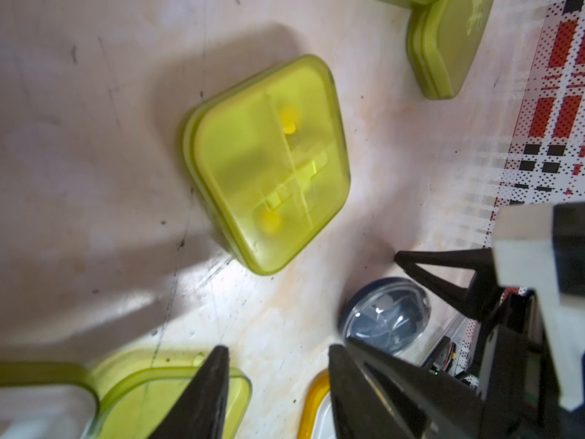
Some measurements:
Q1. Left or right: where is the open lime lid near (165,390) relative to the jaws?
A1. Hmm, left.

